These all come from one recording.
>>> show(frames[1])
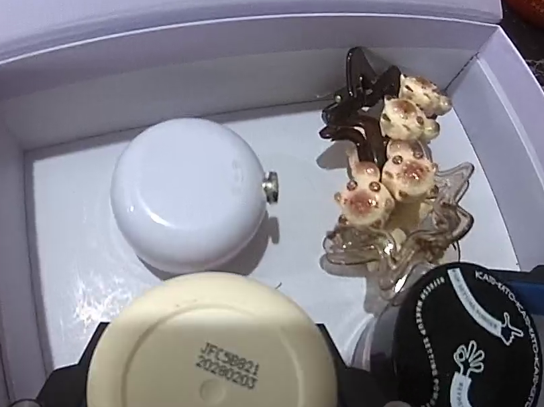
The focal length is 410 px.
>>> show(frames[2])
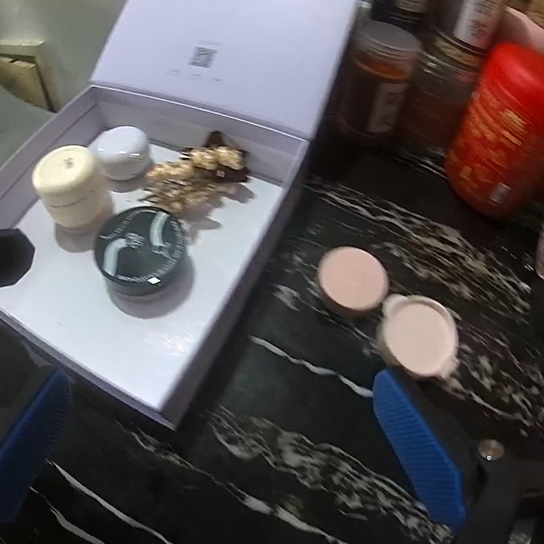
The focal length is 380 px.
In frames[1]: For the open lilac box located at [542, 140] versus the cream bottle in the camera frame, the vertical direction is up.
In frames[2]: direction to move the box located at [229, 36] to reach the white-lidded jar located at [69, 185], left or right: left
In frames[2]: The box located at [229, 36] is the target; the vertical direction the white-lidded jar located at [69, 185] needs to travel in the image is up.
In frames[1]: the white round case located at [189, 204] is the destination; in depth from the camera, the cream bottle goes farther
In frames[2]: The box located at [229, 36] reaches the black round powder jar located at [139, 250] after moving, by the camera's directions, 2.5 inches left, 7.4 inches down and 1.2 inches back.
